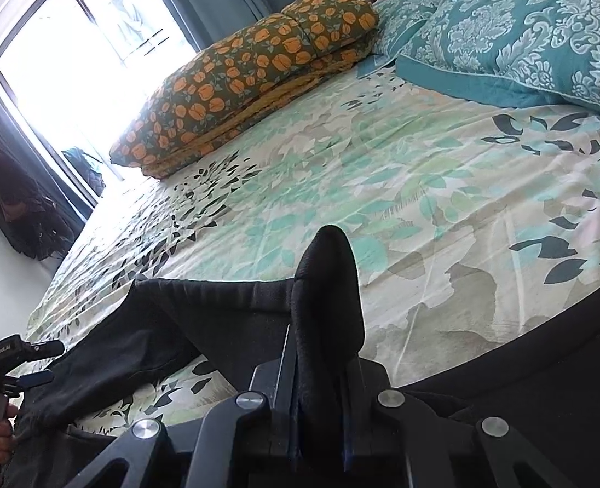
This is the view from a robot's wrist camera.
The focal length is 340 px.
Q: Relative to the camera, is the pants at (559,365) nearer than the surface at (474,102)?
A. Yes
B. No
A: A.
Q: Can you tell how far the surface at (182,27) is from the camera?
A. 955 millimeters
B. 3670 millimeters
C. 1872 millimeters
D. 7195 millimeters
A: C.
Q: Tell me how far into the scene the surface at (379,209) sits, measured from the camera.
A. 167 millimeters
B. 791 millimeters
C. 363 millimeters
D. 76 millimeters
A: C.
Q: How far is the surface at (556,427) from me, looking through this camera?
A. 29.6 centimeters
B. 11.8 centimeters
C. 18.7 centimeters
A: B.
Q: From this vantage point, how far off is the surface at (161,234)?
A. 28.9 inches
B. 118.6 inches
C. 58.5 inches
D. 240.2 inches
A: A.
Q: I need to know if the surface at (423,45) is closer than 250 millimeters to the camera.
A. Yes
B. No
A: B.
